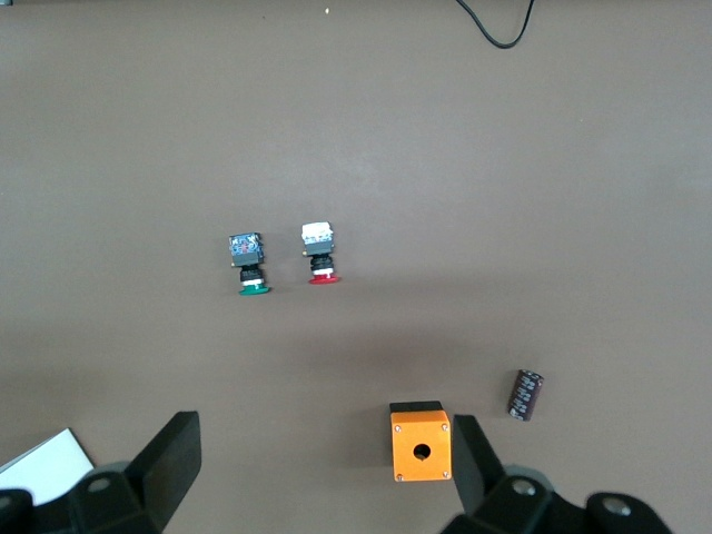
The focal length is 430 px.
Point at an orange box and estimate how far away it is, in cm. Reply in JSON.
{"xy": [418, 431], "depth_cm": 53.4}
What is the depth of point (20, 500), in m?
0.107
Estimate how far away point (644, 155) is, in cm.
55.2
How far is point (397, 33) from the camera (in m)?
0.538
